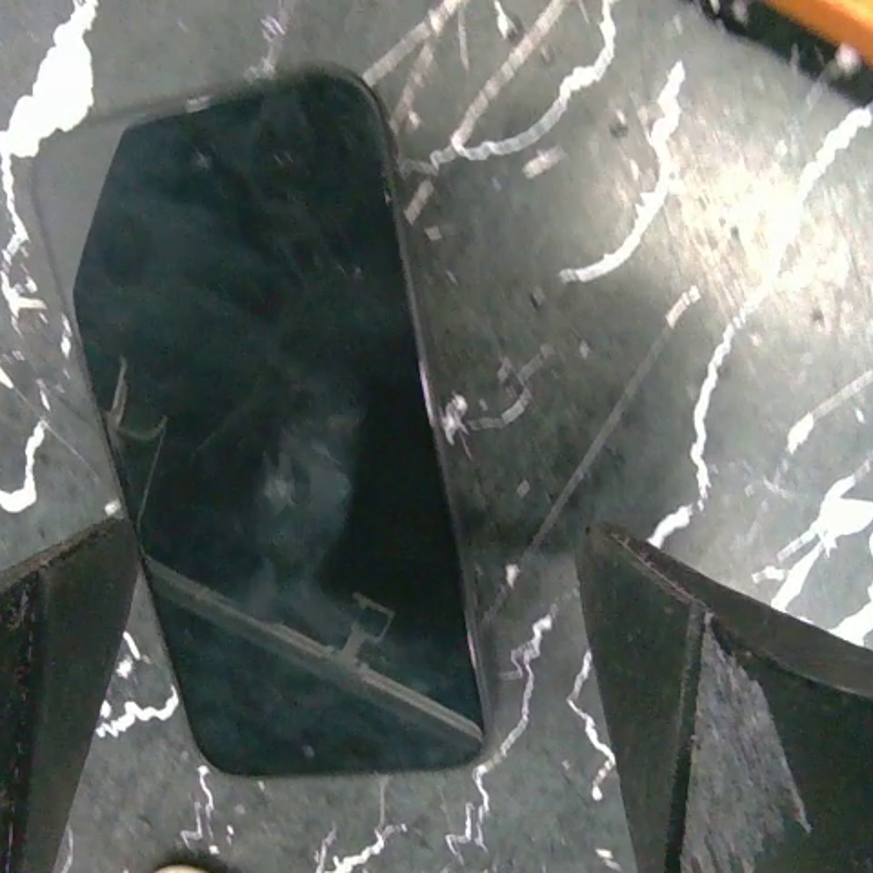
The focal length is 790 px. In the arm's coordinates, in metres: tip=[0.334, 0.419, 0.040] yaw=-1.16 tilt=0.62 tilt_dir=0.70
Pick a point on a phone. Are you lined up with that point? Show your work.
Phone: pixel (268, 457)
Spot straight below the gripper: (369, 510)
Gap right in the picture ≈ -0.021 m
Gap up in the picture ≈ 0.010 m
Picture right, in the arm's axes = (cos(yaw), sin(yaw)) = (cos(-1.16), sin(-1.16)) = (0.399, -0.917)
Picture up, in the arm's axes = (-sin(yaw), cos(yaw)) = (0.917, 0.399)
Move = gap right × picture right + gap up × picture up = -0.021 × (0.399, -0.917) + 0.010 × (0.917, 0.399) = (0.001, 0.023) m
New position = tip + move = (0.334, 0.419) + (0.001, 0.023) = (0.335, 0.442) m
Length of the move = √(0.001² + 0.023²) = 0.023 m
Lined up (within 0.02 m)? 0.023 ≥ 0.02, so no
